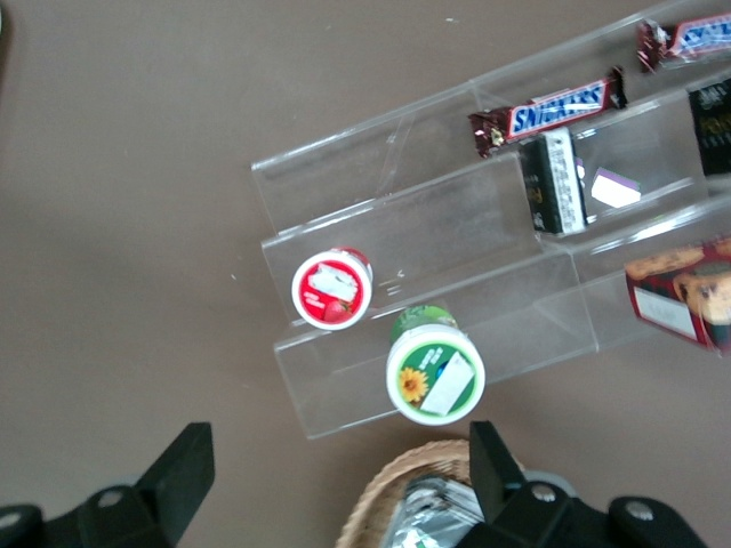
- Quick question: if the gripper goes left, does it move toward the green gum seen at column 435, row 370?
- no
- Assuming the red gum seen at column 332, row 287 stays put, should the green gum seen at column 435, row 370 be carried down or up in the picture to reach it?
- up
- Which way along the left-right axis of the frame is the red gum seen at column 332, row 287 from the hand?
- left
